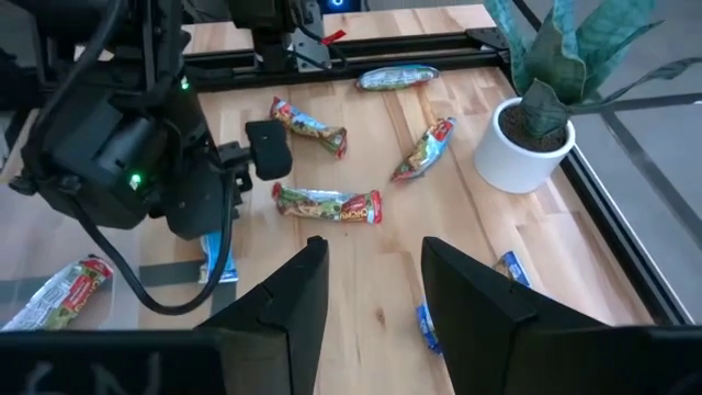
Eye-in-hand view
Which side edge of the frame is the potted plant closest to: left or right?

right

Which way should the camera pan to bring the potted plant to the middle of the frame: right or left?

right

